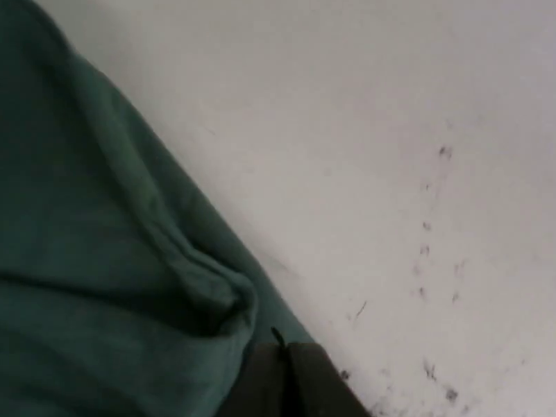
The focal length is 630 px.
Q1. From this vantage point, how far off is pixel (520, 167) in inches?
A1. ~7.9 inches

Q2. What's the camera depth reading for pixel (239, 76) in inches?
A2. ~7.4 inches

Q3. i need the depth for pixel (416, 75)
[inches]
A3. ~7.6 inches

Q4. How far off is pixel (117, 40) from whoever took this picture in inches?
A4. ~7.2 inches

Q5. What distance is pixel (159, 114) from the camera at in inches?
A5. ~7.3 inches

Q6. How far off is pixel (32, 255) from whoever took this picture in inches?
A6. ~7.0 inches

